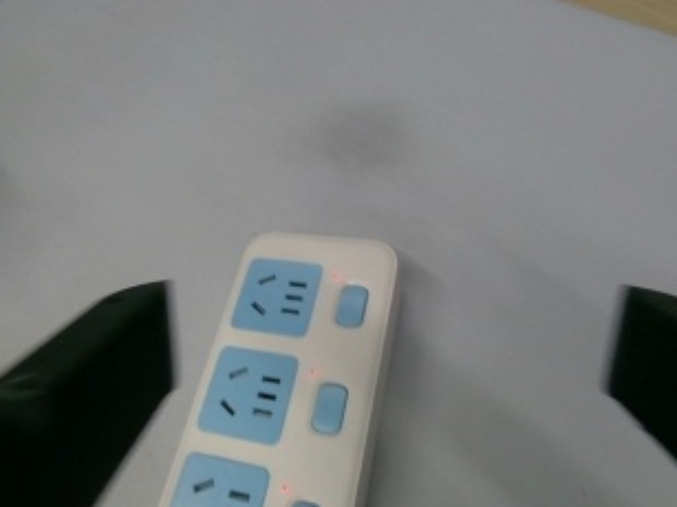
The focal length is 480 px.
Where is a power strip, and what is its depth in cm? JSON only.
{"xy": [287, 386], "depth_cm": 18.4}
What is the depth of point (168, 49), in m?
0.360
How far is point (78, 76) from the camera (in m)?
0.369
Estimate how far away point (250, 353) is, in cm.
19.3
